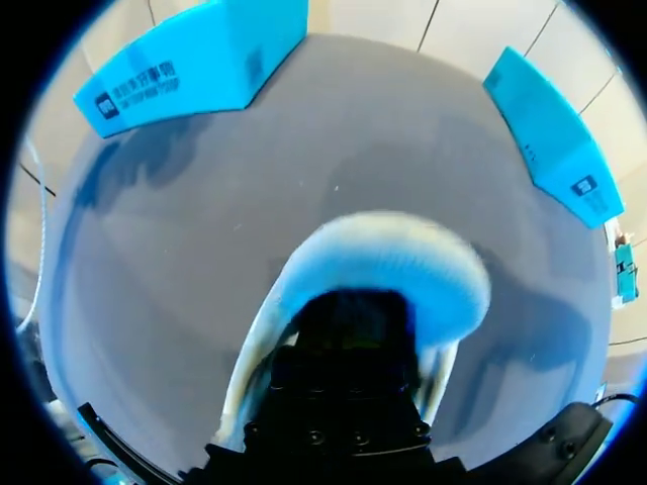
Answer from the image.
Query: Distance from camera to point column 374, row 155: does it exceed 300 millimetres? (yes/no)
Result: No
Query: Work out how much farther point column 484, row 379 lies from the camera than point column 197, row 386 does. [millimeters]
Result: The distance from the camera to point column 484, row 379 exceeds that to point column 197, row 386 by 22 millimetres.
Query: How far away does point column 220, row 155 sit from the point where this was shot? [millimeters]
Result: The estimated depth of point column 220, row 155 from the camera is 168 millimetres.
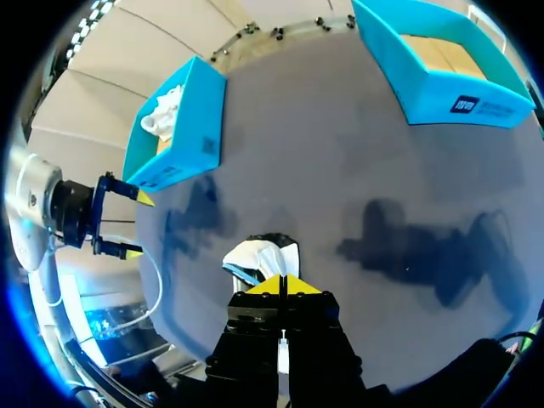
Query: Distance from camera to point column 234, row 141: does it exceed 600 millimetres? (yes/no)
Result: No
Query: Work out how much farther point column 147, row 235 lies from the camera than the sneaker at column 269, row 256 does. [millimeters]
Result: The distance from the camera to point column 147, row 235 exceeds that to the sneaker at column 269, row 256 by 300 millimetres.
Query: How far away does point column 218, row 252 sit from the point where this was shot? [millimeters]
Result: The estimated depth of point column 218, row 252 from the camera is 381 millimetres.
